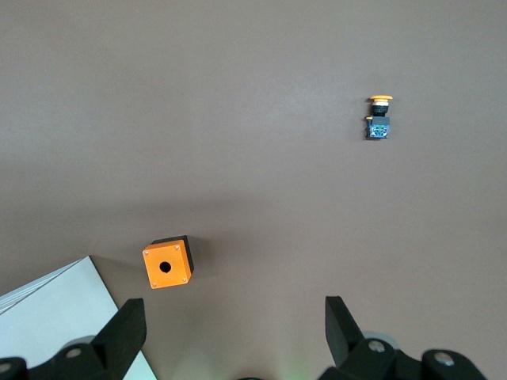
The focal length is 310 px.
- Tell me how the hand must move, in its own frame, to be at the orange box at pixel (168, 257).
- left: 148 mm; down: 111 mm; forward: 398 mm
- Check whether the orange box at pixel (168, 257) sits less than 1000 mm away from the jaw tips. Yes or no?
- yes
